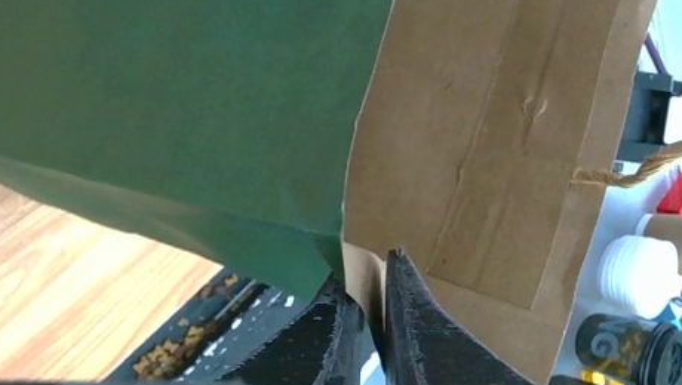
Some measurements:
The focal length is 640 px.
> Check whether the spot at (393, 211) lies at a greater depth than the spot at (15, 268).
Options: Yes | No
No
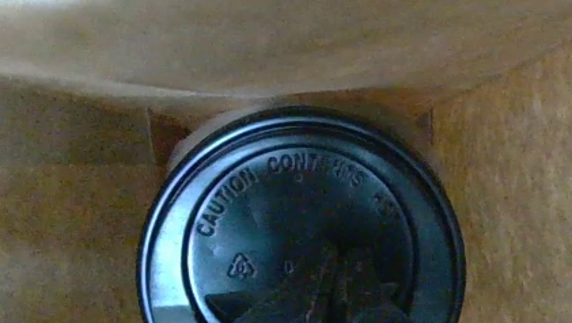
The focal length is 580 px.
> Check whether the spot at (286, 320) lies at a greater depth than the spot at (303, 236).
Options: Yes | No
No
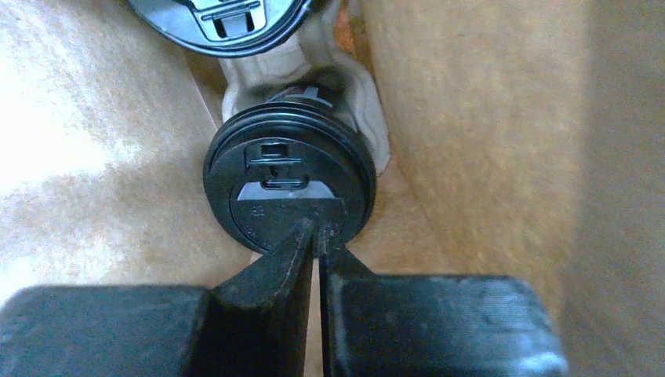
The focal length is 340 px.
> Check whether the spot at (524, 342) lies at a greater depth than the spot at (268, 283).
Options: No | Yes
No
